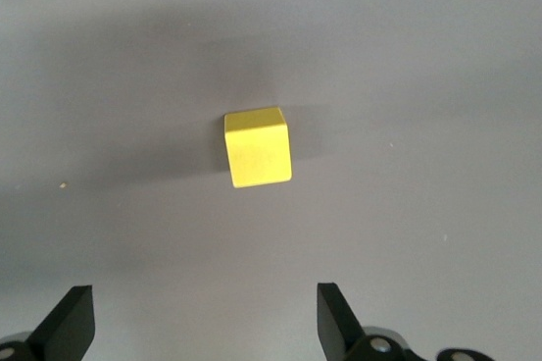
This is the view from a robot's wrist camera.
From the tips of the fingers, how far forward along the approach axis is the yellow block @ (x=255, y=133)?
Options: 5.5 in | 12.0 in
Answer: 5.5 in
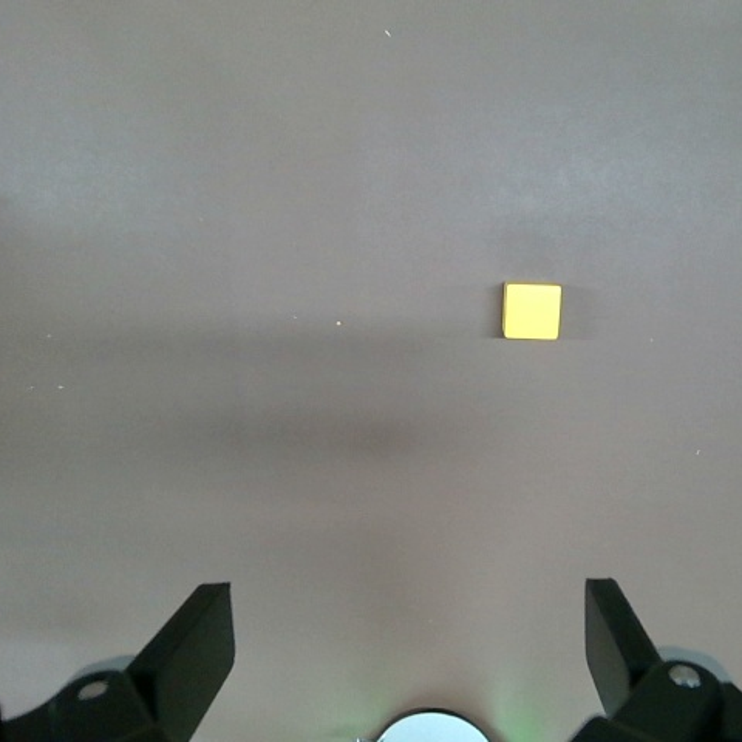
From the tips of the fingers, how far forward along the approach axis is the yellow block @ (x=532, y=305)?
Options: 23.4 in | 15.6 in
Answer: 15.6 in
